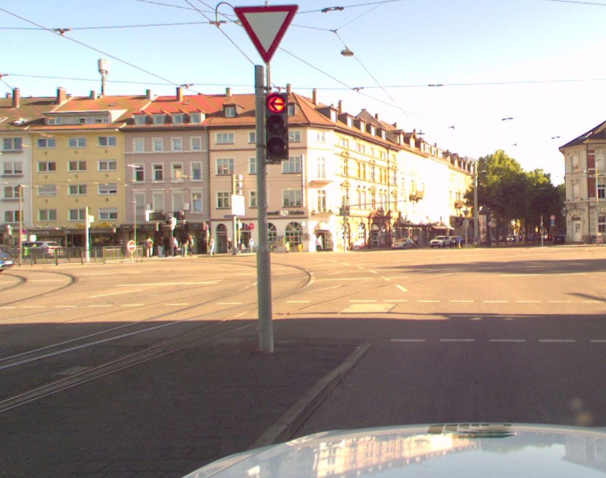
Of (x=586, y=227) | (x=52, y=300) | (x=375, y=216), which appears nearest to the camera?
(x=52, y=300)

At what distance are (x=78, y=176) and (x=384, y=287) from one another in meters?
61.8

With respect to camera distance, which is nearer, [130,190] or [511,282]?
[511,282]

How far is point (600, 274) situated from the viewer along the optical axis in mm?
14464

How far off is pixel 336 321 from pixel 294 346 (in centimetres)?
169

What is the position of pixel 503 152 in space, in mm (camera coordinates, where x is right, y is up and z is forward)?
(26896, 11669, 65041)

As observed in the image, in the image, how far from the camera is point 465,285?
12.9 m

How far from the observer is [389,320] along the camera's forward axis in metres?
8.39

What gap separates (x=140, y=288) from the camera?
16.7 m

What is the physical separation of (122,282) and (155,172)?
49.0 m

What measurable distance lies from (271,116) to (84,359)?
3580 mm

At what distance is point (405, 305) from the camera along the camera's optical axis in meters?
9.92

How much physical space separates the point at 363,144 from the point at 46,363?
6299 centimetres

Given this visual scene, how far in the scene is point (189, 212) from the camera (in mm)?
64996

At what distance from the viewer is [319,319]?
8.78 metres

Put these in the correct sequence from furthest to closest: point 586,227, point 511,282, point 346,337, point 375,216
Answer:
point 375,216, point 586,227, point 511,282, point 346,337

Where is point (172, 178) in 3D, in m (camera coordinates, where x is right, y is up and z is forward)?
(-13.59, 6.84, 65.82)

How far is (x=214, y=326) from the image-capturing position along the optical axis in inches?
353

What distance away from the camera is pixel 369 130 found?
72.5 m

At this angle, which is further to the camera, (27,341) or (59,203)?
(59,203)

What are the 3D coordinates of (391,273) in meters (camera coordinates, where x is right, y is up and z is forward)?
(3.17, -1.21, 17.99)

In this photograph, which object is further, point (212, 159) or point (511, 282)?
point (212, 159)

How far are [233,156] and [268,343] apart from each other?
57.8m
